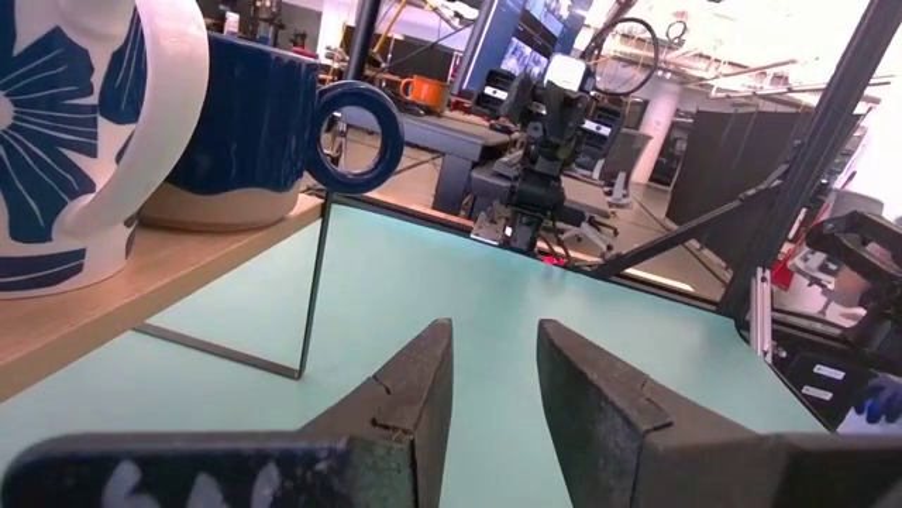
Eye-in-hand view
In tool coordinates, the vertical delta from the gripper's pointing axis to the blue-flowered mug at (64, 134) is 44 millimetres up.
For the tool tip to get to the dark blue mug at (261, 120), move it 100 millimetres to the left, 44 millimetres up and 122 millimetres forward.
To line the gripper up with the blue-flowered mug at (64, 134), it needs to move 122 millimetres to the left.
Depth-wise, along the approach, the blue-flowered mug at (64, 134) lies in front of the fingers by 37 millimetres.
